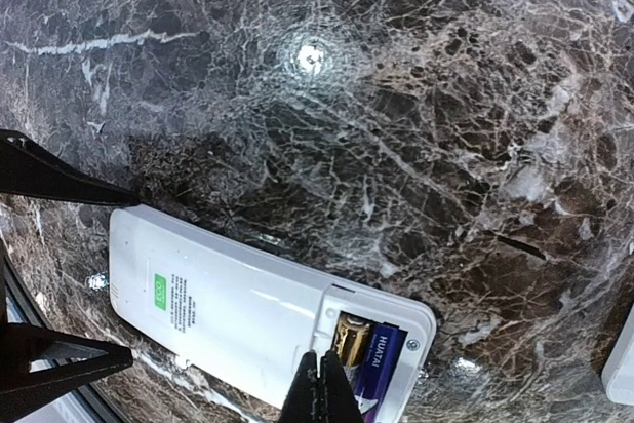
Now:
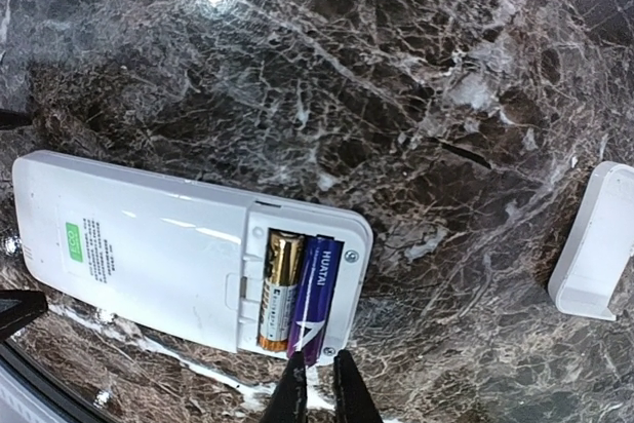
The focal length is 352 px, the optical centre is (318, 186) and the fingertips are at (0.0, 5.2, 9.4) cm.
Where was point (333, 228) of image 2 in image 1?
[399, 317]
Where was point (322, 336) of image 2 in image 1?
[376, 412]
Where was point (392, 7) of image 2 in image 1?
[450, 105]
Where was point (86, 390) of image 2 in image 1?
out of view
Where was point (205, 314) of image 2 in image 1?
[271, 376]
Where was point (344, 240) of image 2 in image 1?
[407, 330]
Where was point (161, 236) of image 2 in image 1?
[244, 302]
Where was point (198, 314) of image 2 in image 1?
[264, 375]
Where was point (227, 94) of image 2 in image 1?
[301, 186]
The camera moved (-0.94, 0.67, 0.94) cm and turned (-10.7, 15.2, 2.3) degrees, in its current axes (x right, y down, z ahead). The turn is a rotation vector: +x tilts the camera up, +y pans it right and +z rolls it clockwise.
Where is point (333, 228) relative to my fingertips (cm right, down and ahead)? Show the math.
Match in image 1: (399, 317)
Lens distortion: too large to triangulate
Depth ≈ 9.6 cm
Right of the camera = (x - centre x) × depth / focal length = (333 - 318) × 9.6 / 352 = 0.4 cm
Down from the camera = (y - centre y) × depth / focal length = (228 - 186) × 9.6 / 352 = 1.1 cm
Offset = (right, down, depth) - fingertips = (0.4, 1.1, 9.6) - (0.0, 5.2, 9.4) = (0.4, -4.1, 0.2) cm
Would the fingertips close on that exact spot? no
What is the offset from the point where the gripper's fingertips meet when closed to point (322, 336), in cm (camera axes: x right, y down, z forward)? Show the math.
Match in image 1: (376, 412)
Lens distortion: too large to triangulate
Depth ≈ 10.3 cm
Right of the camera ≈ 0.1 cm
Down from the camera ≈ 4.6 cm
Offset = (right, down, depth) - fingertips = (0.1, 4.6, 10.3) - (0.0, 5.2, 9.4) = (0.1, -0.6, 0.9) cm
Would the fingertips close on that exact spot? maybe
